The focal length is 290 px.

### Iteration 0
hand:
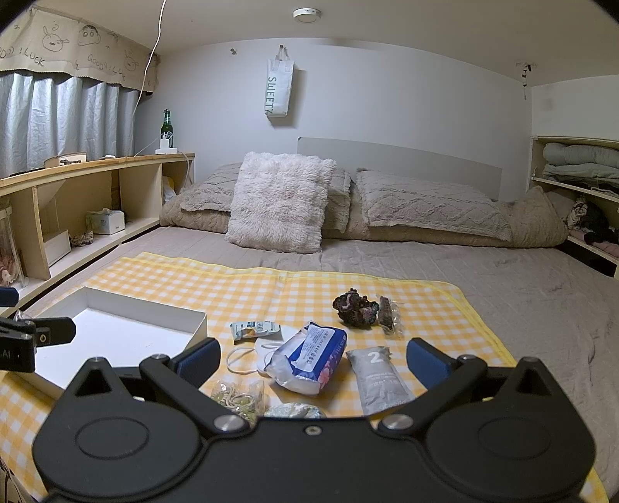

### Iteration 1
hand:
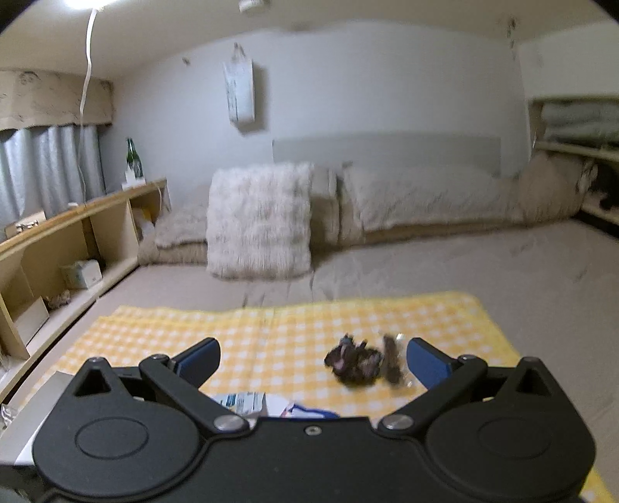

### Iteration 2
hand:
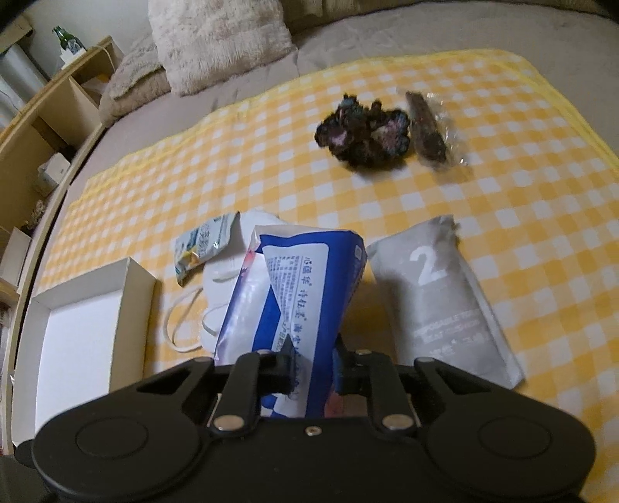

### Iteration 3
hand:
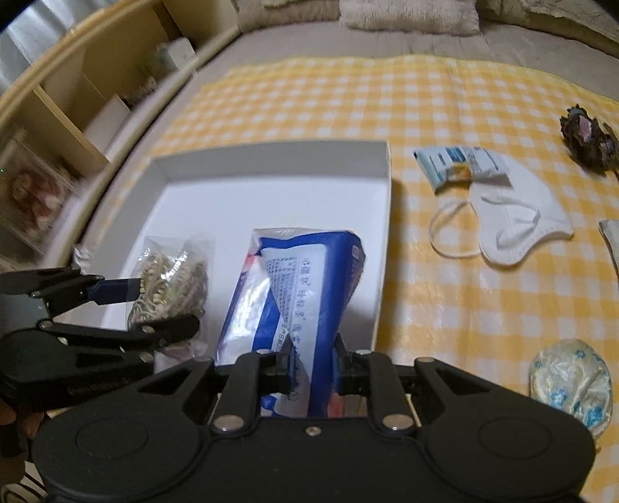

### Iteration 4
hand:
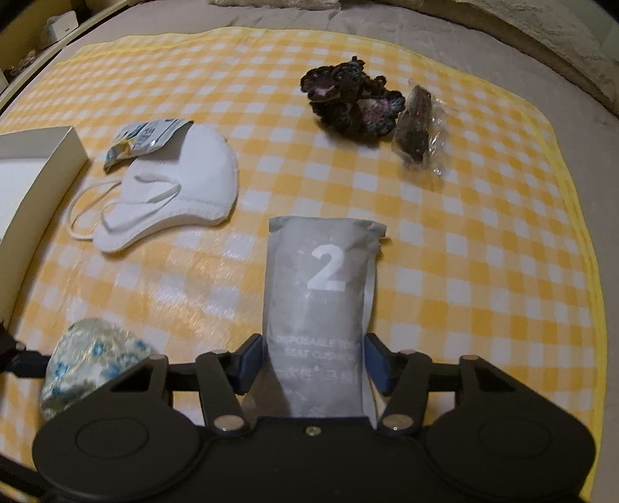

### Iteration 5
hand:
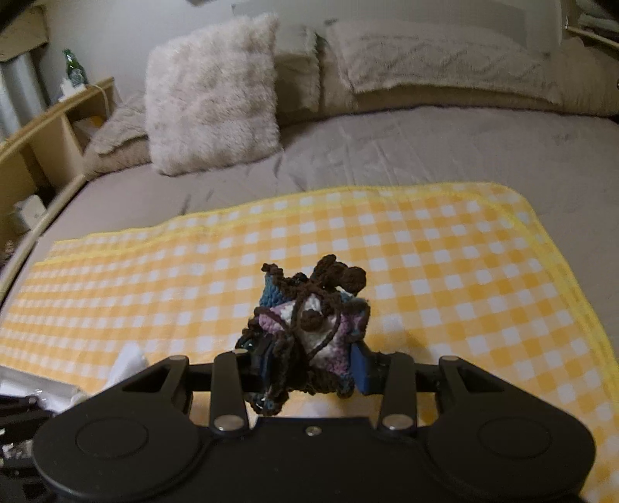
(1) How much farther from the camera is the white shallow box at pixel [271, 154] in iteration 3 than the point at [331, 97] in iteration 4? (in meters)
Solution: 0.096
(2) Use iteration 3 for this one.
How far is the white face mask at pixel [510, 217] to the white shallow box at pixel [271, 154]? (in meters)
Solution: 0.258
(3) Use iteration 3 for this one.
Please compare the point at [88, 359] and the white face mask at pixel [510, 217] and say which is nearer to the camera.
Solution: point at [88, 359]
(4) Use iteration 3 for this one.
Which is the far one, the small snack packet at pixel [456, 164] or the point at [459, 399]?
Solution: small snack packet at pixel [456, 164]
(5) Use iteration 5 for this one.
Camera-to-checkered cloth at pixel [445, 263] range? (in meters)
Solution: 0.304
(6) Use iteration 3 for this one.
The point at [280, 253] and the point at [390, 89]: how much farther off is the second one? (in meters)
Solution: 0.225
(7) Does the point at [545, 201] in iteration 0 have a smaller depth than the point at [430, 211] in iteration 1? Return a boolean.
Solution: false
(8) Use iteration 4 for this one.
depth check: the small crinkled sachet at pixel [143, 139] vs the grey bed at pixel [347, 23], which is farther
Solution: grey bed
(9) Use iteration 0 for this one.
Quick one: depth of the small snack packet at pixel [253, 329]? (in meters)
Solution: 0.498
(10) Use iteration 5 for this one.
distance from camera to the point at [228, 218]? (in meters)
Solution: 0.431
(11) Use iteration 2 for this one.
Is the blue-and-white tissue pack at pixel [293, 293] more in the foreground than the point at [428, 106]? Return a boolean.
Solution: true
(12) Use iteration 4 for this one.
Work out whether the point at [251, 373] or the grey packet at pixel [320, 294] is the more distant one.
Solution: grey packet at pixel [320, 294]
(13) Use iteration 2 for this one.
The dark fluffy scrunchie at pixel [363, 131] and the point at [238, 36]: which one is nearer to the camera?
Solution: dark fluffy scrunchie at pixel [363, 131]
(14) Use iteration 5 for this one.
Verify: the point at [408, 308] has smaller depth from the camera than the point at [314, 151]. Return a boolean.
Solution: true
